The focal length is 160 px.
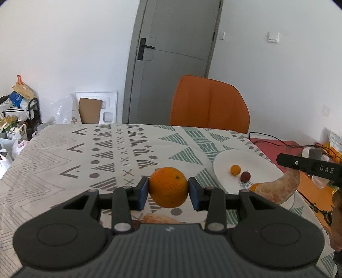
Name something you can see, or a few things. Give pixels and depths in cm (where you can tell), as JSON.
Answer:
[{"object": "peeled pomelo wedge", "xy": [280, 188], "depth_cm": 18.9}, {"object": "small orange fruit", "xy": [235, 170], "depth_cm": 32.6}, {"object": "dark red fruit", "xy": [245, 176], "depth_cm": 31.5}, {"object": "orange chair", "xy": [210, 104], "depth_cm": 80.6}, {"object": "rack", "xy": [30, 115]}, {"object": "white plate", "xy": [252, 165], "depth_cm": 35.9}]

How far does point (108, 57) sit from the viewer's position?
4.234 feet

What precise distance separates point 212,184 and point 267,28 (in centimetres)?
123.8

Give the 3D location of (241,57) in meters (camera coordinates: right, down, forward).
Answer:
(0.619, -0.738, 1.125)

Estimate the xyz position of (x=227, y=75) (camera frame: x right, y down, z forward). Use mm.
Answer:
(544, -634, 1341)

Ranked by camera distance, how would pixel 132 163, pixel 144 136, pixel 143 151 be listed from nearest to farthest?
pixel 132 163 → pixel 143 151 → pixel 144 136

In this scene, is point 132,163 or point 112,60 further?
point 112,60

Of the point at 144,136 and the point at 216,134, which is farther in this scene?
the point at 216,134

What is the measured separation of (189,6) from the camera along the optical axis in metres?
1.19

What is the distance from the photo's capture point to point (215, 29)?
1382mm

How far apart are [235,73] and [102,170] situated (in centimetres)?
135.7

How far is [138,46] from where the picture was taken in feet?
4.30

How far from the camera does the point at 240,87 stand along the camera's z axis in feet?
3.91

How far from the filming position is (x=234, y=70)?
4.056ft

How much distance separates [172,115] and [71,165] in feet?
1.58

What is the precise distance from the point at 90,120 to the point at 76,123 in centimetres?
19.2

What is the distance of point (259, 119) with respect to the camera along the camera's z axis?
3.329 ft

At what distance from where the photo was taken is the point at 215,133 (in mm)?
528
